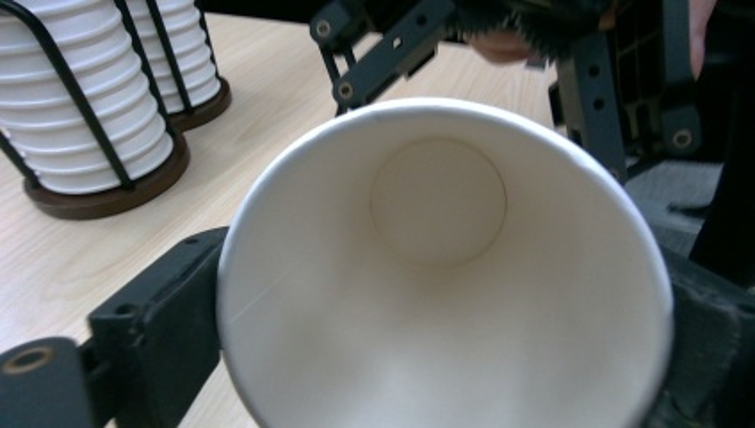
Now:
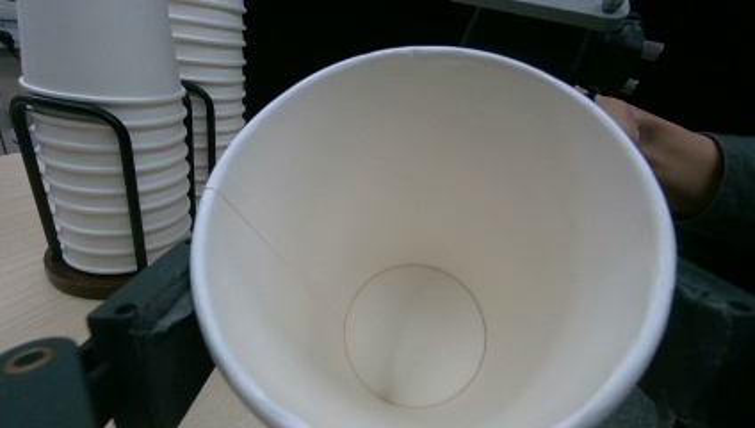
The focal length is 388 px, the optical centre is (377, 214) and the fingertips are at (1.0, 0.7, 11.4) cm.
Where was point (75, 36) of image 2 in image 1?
out of view
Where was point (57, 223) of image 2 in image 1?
[19, 149]
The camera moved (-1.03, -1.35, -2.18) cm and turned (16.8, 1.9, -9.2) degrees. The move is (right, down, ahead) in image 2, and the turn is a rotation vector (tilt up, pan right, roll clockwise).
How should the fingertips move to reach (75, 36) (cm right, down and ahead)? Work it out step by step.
Match in image 1: out of view, so can't triangulate
Depth by eye ~ 20.9 cm
Right of the camera ~ -16.5 cm
Down from the camera ~ -9.7 cm
Offset = (right, down, depth) - fingertips = (-16.5, -9.7, 20.9) - (1.0, 0.7, 11.4) = (-17.5, -10.4, 9.5) cm
Would closing now pinch that exact spot? no
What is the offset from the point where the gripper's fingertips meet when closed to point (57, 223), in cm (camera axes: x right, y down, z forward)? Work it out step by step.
Match in image 1: (19, 149)
Lens distortion: small
Corrected for the turn = (19, 149) rotated by (-16.8, -1.9, 9.2) degrees = (11, 205)
Parallax in x = 11 - 57 = -46 px
Pixels from centre = 11 - 377 = -366 px
Depth = (focal length * move right - pixels from centre * move ahead) / parallax = (388 * (-1.03) - (-366) * (-2.18)) / (-46) = (-399.64 - 797.88) / (-46) = -1197.52 / (-46) = 26.0 cm
Right of the camera ~ -21.7 cm
Down from the camera ~ 0.6 cm
Offset = (right, down, depth) - fingertips = (-21.7, 0.6, 26.0) - (1.0, 0.7, 11.4) = (-22.7, -0.1, 14.6) cm
Would closing now pinch that exact spot? no
